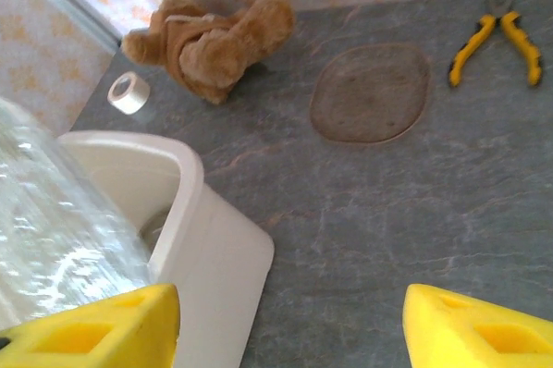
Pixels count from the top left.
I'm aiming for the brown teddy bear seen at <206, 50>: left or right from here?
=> Left
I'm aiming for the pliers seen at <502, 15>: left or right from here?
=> Right
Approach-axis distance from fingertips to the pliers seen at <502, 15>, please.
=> 36.9 centimetres
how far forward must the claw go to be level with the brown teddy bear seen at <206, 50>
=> 37.3 centimetres
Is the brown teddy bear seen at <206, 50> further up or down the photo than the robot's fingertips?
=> Up
